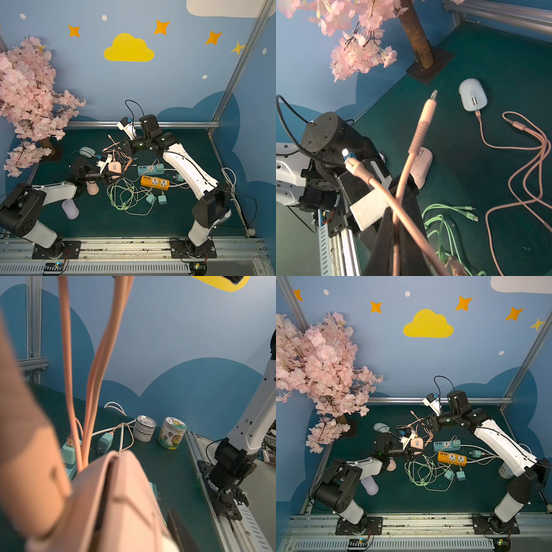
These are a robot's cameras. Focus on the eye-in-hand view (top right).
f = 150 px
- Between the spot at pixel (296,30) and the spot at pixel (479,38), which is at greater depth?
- The spot at pixel (479,38) is the more distant one.
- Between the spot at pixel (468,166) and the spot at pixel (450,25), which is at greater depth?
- The spot at pixel (450,25) is the more distant one.
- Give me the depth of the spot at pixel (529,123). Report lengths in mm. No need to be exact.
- The depth is 395 mm.
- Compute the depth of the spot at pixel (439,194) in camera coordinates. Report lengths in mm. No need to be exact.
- It's 402 mm away.
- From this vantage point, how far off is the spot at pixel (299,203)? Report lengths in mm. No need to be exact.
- The camera is 389 mm from the spot at pixel (299,203).
